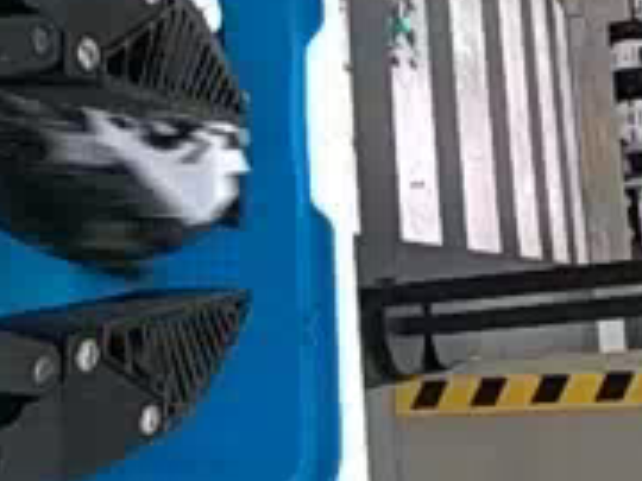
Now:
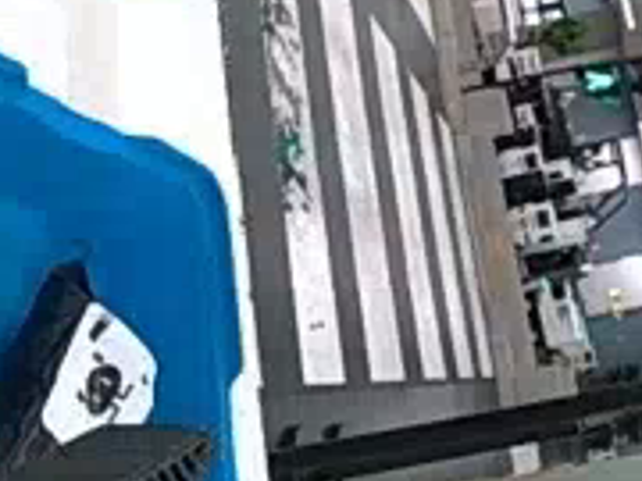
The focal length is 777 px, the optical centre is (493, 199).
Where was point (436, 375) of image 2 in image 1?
[532, 254]
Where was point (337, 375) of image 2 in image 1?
[434, 237]
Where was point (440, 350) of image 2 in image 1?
[537, 230]
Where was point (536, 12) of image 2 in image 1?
out of view
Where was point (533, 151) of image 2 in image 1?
out of view
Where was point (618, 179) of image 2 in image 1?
out of view
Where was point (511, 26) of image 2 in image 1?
out of view
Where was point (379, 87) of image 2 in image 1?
out of view
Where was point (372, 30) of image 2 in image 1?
out of view
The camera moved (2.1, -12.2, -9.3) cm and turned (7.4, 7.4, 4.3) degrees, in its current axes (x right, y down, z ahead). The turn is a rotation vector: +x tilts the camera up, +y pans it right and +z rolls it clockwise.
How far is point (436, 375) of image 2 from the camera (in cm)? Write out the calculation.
Same point in image 1: (532, 254)
Lens distortion: small
With the camera's turn undone = (532, 254) rotated by (-7.4, -7.4, -4.3) degrees = (439, 357)
Shift in y = 357 - 375 = -18 px
Pixels from centre = 357 - 199 = 158 px
Depth = (focal length * move down - pixels from centre * move ahead) / shift = (777 * (-12.2) - 158 * (-9.3)) / (-18) = (-9479.4 - (-1469.4)) / (-18) = -8010 / (-18) = 445.0 cm
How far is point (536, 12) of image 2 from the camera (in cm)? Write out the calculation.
Same point in image 1: out of view, so can't triangulate
Depth: about 839.2 cm
